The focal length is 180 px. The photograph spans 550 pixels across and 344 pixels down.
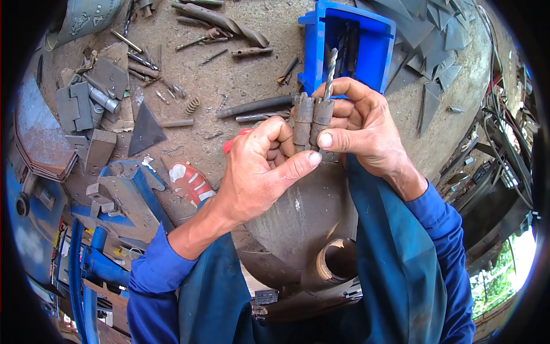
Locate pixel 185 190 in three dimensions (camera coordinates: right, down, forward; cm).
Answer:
(-23.6, 4.4, 41.0)

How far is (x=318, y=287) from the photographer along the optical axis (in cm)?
32.1

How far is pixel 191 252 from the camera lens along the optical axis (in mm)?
195

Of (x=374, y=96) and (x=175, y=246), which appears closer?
(x=374, y=96)

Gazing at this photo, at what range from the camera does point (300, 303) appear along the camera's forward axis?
1.273 feet

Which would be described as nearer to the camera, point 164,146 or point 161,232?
point 161,232

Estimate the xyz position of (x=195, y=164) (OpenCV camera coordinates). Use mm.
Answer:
(-207, -24, 414)

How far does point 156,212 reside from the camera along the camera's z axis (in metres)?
0.46

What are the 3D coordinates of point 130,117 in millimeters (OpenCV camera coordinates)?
(-332, -126, 281)

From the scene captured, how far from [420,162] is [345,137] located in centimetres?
64.6

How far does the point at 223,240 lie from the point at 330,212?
25.3cm

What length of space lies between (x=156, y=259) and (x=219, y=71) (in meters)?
0.33

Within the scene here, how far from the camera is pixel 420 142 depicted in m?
0.46

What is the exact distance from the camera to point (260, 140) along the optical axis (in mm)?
164

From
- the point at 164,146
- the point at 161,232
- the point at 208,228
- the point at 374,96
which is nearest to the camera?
the point at 374,96

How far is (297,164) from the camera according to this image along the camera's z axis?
0.557 feet

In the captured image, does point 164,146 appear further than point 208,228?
Yes

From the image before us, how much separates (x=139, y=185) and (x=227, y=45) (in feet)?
1.31

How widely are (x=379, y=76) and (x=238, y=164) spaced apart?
26.9 cm

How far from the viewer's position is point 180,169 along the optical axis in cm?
38.6

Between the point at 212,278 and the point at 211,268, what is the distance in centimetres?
2.2

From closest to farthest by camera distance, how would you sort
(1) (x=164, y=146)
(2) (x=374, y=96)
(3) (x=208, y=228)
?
(2) (x=374, y=96)
(3) (x=208, y=228)
(1) (x=164, y=146)

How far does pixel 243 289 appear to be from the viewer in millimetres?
250
